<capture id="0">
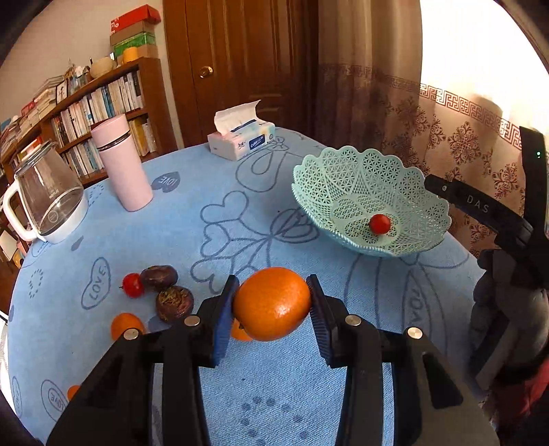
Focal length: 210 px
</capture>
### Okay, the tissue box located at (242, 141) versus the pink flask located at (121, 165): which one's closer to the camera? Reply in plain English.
The pink flask.

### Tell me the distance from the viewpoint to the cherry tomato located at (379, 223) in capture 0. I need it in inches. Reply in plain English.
The camera is 9.4 in from the cherry tomato located at (379, 223) in capture 0.

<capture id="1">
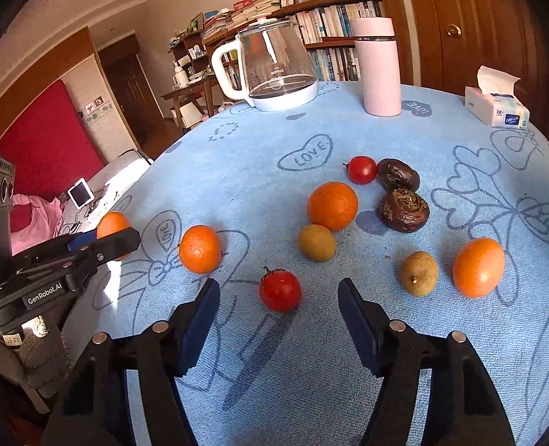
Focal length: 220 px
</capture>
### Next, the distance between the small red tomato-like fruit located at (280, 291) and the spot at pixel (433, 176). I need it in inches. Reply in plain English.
They're about 7.6 in apart.

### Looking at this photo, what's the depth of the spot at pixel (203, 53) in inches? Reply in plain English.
It's 70.4 in away.

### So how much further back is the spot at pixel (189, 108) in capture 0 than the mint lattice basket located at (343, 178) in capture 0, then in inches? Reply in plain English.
About 27.0 in further away.

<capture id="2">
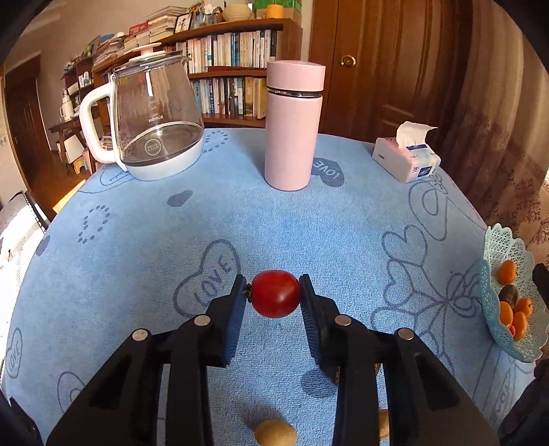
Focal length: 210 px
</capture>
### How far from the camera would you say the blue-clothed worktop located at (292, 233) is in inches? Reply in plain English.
8.8 in from the camera.

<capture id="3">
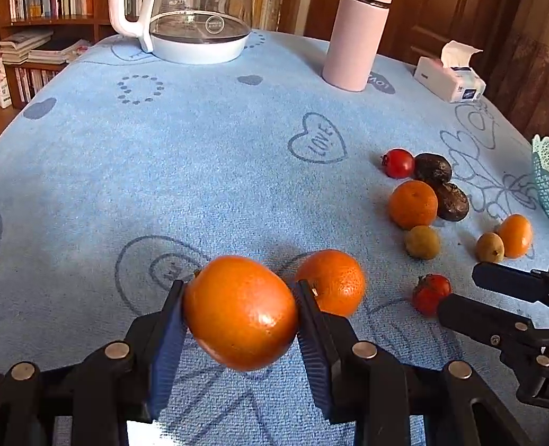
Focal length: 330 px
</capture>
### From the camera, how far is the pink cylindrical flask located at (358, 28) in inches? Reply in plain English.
The depth is 13.7 in.

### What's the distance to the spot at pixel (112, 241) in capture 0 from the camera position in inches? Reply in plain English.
Looks like 10.3 in.

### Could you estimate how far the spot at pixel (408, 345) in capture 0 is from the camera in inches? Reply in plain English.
Estimated at 2.2 in.

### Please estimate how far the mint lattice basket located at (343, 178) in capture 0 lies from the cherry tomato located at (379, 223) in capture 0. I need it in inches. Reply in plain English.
Roughly 4.4 in.

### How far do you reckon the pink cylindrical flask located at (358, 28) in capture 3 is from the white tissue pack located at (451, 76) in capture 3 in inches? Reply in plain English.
I'd say 8.9 in.

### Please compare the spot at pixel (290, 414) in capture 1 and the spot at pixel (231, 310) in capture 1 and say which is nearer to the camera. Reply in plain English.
The spot at pixel (290, 414) in capture 1 is closest.

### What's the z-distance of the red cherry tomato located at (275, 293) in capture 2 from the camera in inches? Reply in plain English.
It's about 4.3 in away.

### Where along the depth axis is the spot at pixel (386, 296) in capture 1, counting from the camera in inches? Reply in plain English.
Approximately 5.1 in.

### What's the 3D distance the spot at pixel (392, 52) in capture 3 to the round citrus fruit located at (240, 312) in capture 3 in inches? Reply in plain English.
Estimated: 54.1 in.

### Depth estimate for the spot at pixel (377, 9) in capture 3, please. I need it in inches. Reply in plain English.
12.7 in or so.

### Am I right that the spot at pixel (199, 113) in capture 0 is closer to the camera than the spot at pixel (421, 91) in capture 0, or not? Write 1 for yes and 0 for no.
0

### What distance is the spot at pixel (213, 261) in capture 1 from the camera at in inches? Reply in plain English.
It's about 6.7 in away.

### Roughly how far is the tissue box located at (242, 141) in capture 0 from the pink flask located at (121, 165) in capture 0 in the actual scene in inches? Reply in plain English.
Roughly 9.3 in.

